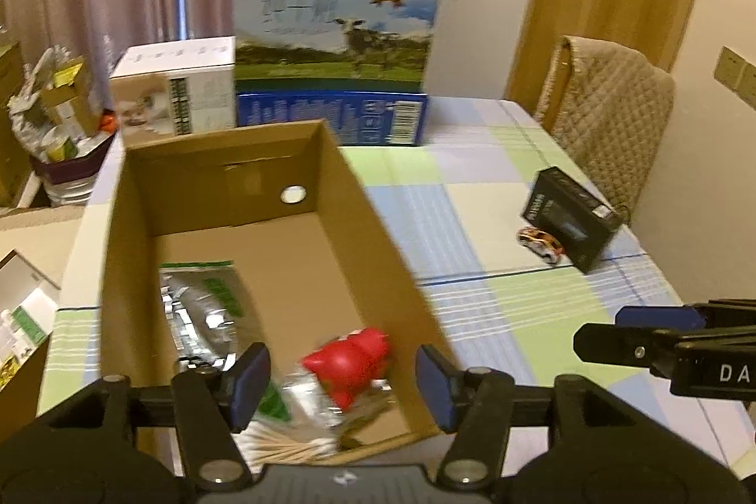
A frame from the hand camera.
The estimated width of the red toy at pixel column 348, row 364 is 41 mm.
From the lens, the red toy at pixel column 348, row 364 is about 300 mm away.
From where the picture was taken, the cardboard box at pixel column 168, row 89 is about 514 mm away.
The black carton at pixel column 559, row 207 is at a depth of 486 mm.
